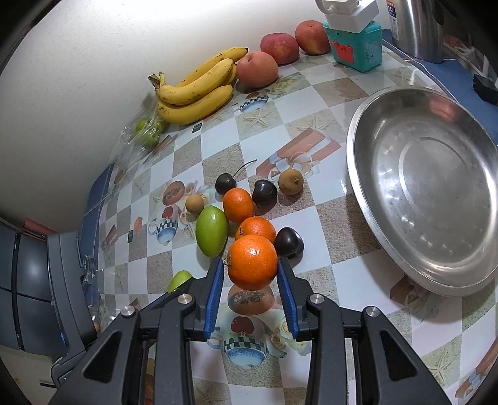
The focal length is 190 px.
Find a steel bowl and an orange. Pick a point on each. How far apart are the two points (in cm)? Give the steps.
Steel bowl: at (408, 166), depth ≈ 14.7 cm
Orange: at (251, 259), depth ≈ 11.5 cm
Gap across the image ≈ 18.9 cm
Depth gap = 14.7 - 11.5 = 3.2 cm
Distance = √(gap across the image² + depth gap²) = √(18.9² + 3.2²) = 19.2 cm
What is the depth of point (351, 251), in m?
0.157
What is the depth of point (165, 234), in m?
0.275
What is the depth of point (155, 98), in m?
0.390
